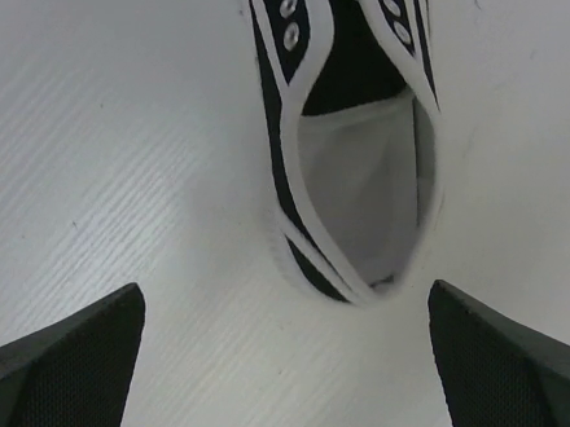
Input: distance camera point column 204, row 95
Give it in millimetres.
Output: It's 261 millimetres away.
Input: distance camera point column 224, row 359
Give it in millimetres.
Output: It's 274 millimetres away.
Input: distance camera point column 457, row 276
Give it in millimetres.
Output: It's 282 millimetres away.
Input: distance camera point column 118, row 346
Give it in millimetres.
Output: It's 126 millimetres away.
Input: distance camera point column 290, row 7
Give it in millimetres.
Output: It's 182 millimetres away.
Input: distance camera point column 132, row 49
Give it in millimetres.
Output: It's 256 millimetres away.
